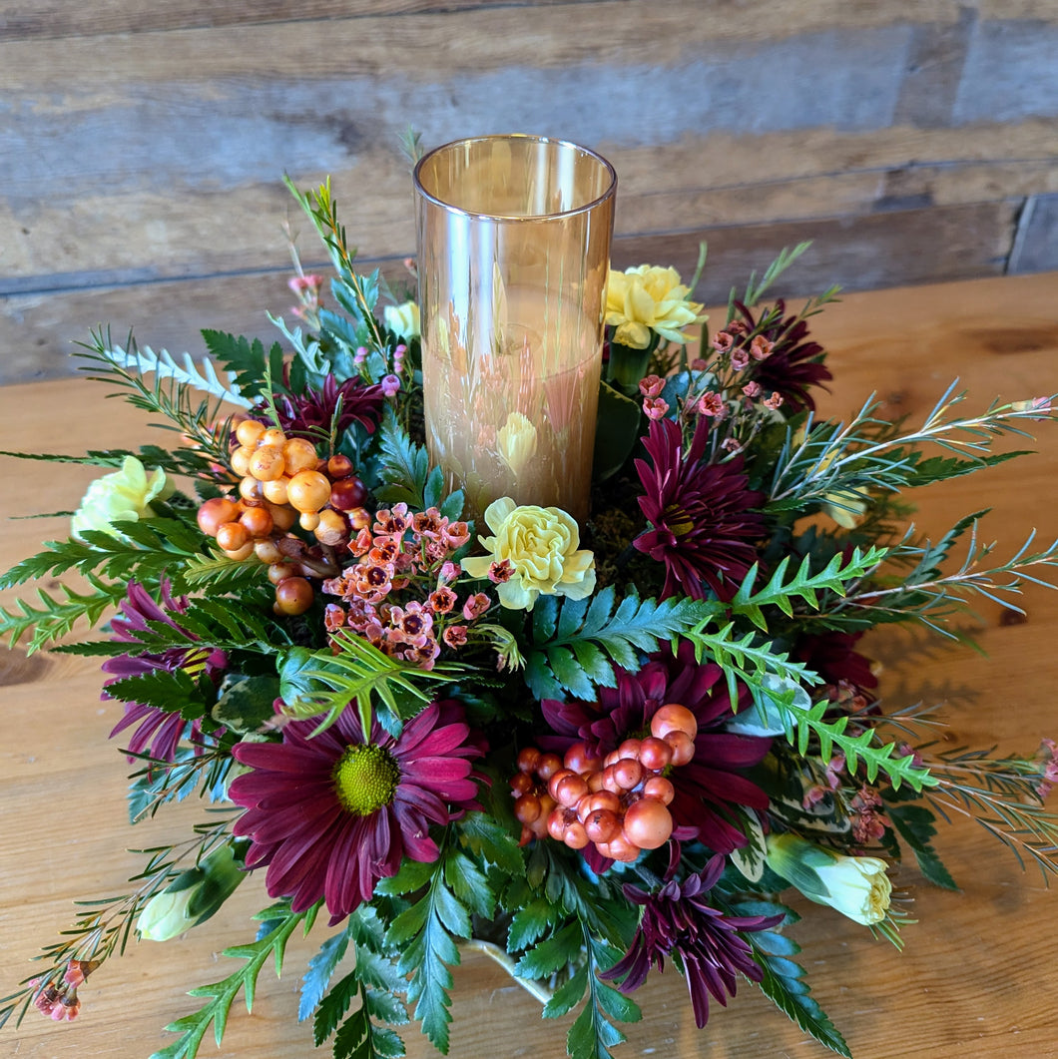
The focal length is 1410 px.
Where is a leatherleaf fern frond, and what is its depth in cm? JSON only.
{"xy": [599, 639], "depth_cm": 55.3}
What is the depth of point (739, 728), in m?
0.559
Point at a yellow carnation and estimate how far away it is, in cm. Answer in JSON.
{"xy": [534, 554], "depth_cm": 53.2}
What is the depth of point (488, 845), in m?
0.534
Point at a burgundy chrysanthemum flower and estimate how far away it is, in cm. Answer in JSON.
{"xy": [351, 802], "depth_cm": 53.5}
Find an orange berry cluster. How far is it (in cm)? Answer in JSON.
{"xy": [284, 506], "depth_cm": 56.6}
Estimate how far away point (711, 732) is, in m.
0.563
